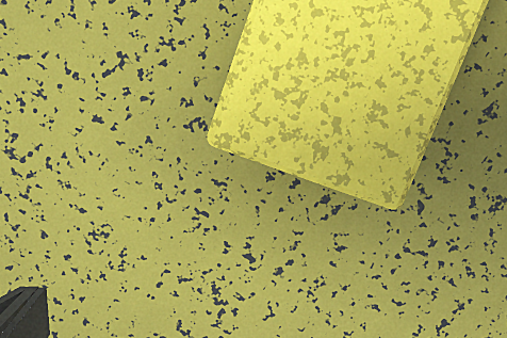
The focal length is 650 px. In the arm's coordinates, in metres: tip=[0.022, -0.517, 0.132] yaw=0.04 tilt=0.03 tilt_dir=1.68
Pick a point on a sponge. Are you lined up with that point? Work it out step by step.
Sponge: at (363, 27)
Going straight down, the gripper lands at: (290, 171)
Offset right in the image: about 0.019 m
Offset up in the image: about 0.050 m
Image right, in the arm's axes = (cos(yaw), sin(yaw)) = (cos(0.04), sin(0.04)) = (0.999, 0.040)
Image up, in the arm's axes = (-sin(yaw), cos(yaw)) = (-0.040, 0.999)
Move = offset right * image right + offset up * image up = 0.019 * (0.999, 0.040) + 0.050 * (-0.040, 0.999) = (0.017, 0.051) m
Goal = tip + move = (0.022, -0.517) + (0.017, 0.051) = (0.039, -0.466) m
Distance to move = sqrt(0.017^2 + 0.051^2) = 0.054 m
Lined up (within 0.02 m)? 0.054 >= 0.02, so no
